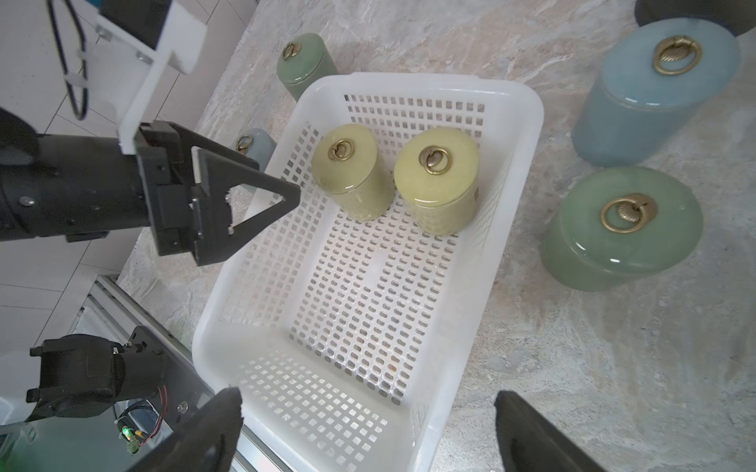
Input: What depth does the camera see the green canister at (626,227) at? Measure in inches.
Output: 7.4
Input: 5 inches: is the yellow-green tea canister at (350,171) wider than that?
Output: No.
Input: Where along the depth axis is the white perforated basket, counting from the camera? Measure in inches.
Output: 14.0
Input: Length of the straight line joining the white perforated basket at (340,321) and the green canister at (626,227)? Measure in inches.
Output: 11.7
